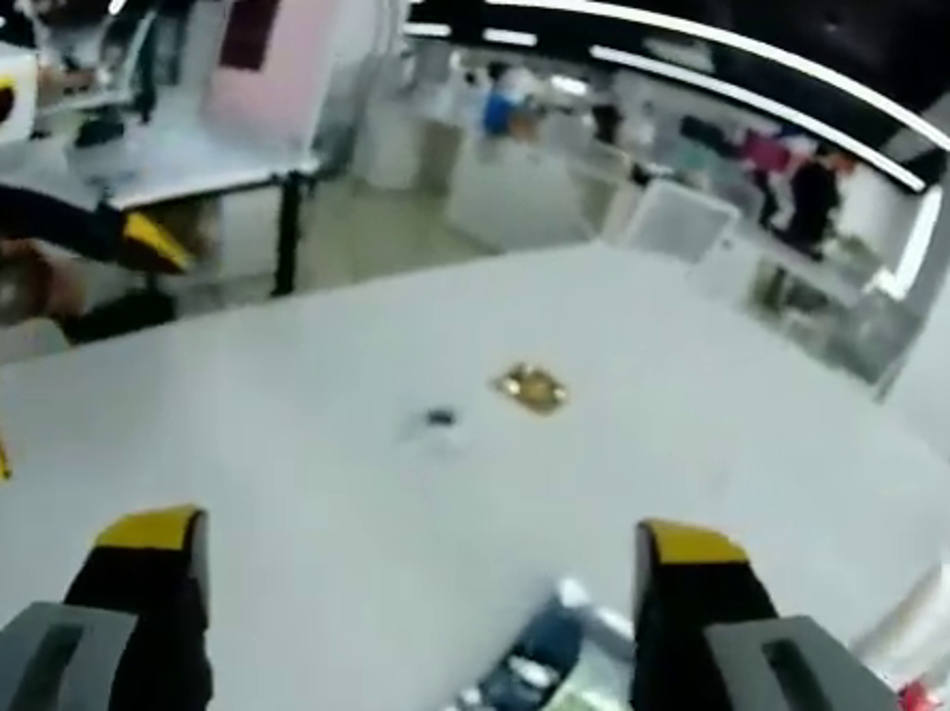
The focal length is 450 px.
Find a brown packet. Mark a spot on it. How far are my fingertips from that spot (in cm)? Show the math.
Where the fingertips would meet: at (461, 498), depth: about 12.8 cm
Brown packet: at (531, 390), depth: about 41.2 cm
Forward = object depth - fingertip depth = 41.2 - 12.8 = 28.4 cm
Right of the fingertips: about 9.0 cm
Down from the fingertips: about 1.7 cm
Distance = sqrt(forward^2 + right^2 + down^2) = sqrt(28.4^2 + 9.0^2 + 1.7^2) = 29.8 cm
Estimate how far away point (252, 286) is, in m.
1.798
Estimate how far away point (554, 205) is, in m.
2.456
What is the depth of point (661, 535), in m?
0.091
